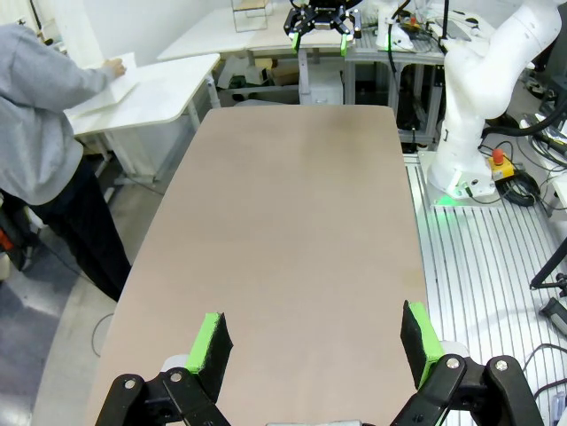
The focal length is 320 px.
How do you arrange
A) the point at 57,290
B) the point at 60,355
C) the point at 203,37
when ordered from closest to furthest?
the point at 60,355 < the point at 57,290 < the point at 203,37

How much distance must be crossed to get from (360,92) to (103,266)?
2.31 m

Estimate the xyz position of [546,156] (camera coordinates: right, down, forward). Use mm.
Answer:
(843, -204, 780)

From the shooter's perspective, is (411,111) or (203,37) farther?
(411,111)

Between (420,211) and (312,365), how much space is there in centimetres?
54.6

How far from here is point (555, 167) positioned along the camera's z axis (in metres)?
0.75

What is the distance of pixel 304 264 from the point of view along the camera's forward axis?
2.004 feet

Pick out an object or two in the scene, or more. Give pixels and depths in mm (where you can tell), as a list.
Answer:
- side table (164, 85): 1268 mm
- white basket (110, 90)
- person (44, 133): 706 mm

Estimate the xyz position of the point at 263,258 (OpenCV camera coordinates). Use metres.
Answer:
(-0.042, 0.077, 0.631)

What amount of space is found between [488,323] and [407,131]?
5.997ft

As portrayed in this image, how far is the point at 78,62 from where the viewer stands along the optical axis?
4.940ft

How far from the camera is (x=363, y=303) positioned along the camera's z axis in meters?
0.55

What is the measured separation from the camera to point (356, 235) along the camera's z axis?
0.64m

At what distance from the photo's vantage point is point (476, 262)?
0.71 meters

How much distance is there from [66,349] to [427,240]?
184.2 cm

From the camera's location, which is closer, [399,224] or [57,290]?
[399,224]

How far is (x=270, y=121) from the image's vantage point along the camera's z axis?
3.135ft

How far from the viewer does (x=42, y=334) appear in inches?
58.07
